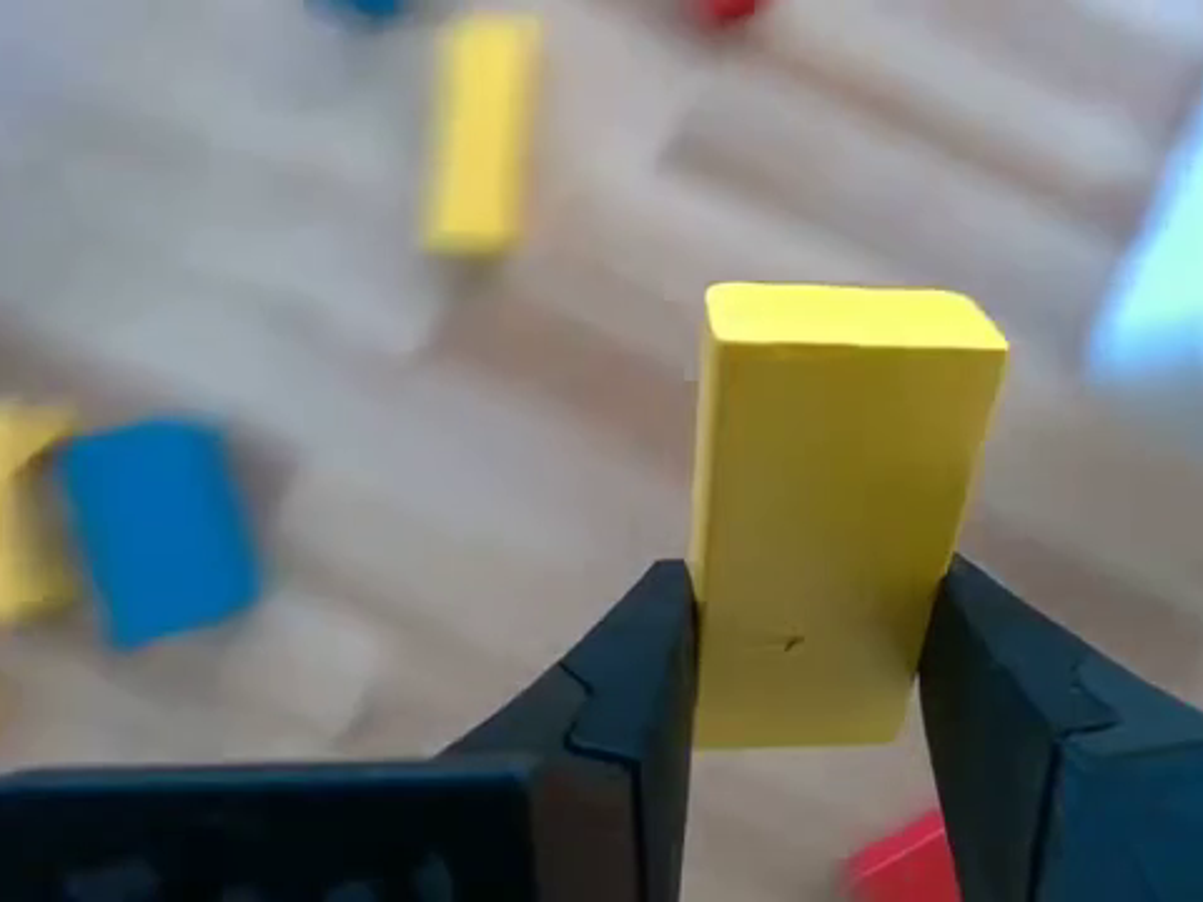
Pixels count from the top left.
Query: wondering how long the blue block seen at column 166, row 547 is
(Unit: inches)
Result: ~2.4 inches
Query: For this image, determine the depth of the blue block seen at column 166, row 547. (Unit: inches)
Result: ~9.4 inches
